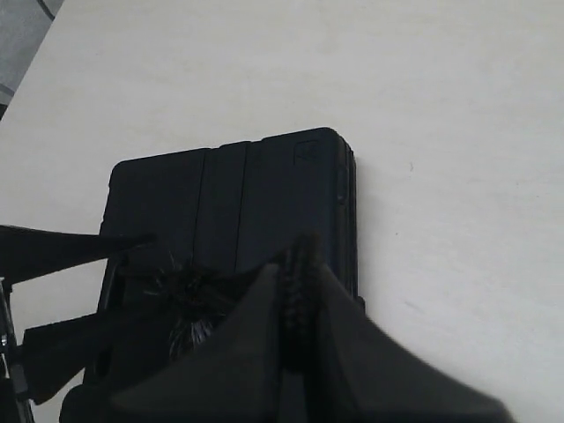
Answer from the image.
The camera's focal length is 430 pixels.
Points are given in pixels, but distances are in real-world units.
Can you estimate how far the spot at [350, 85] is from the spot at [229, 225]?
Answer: 6.9 inches.
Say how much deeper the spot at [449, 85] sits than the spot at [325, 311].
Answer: 10.6 inches.
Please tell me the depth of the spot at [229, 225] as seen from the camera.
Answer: 12.7 inches.
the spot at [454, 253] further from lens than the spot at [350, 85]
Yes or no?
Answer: No.
